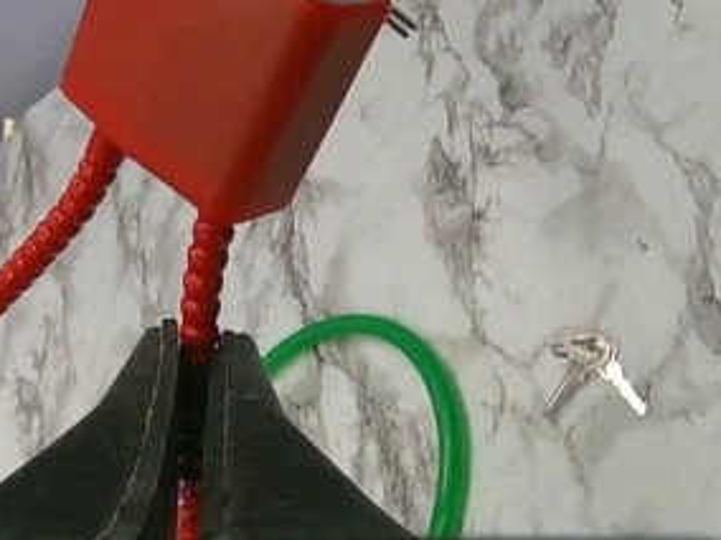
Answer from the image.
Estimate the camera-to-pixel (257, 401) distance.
0.113 metres
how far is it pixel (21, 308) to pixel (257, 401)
0.776 metres
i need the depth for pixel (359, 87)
0.644 metres
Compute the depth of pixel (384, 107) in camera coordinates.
0.621 metres
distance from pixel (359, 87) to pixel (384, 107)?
0.032 metres
